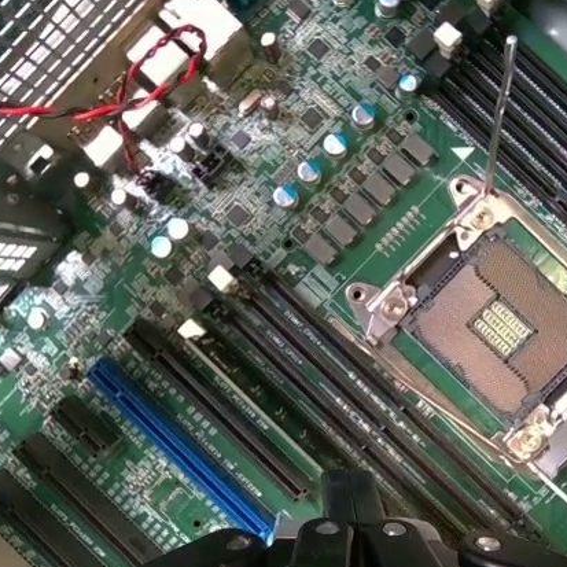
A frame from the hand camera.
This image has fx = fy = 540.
- the processor chip @ (496,321) grasp width: 59 millimeters
- distance the processor chip @ (496,321) to the motherboard @ (306,297): 72 millimeters
- distance camera to the motherboard @ (306,297): 206 millimeters
